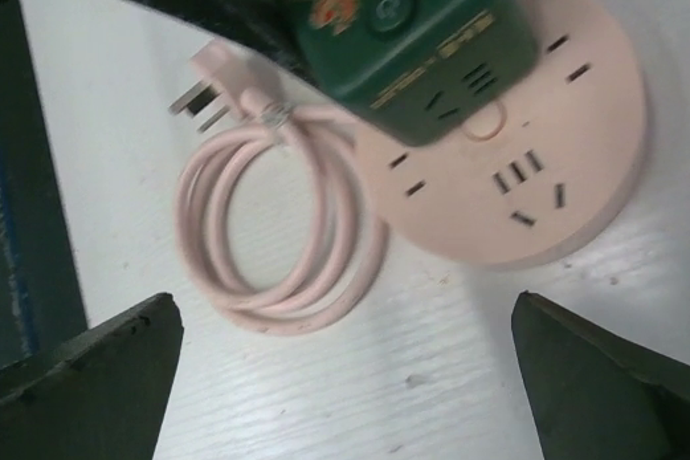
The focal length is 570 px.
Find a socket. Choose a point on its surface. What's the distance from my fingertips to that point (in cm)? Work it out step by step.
Where the fingertips would meet: pixel (348, 307), depth ≈ 14.9 cm
Socket: pixel (510, 192), depth ≈ 19.1 cm
Ahead = object depth - fingertip depth = 19.1 - 14.9 = 4.2 cm
Right of the fingertips ≈ 5.4 cm
Down from the fingertips ≈ -3.3 cm
Straight-line distance = sqrt(ahead^2 + right^2 + down^2) = sqrt(4.2^2 + 5.4^2 + (-3.3)^2) = 7.6 cm
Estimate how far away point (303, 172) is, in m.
0.265
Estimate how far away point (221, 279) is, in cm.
27.8
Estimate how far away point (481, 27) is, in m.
0.156
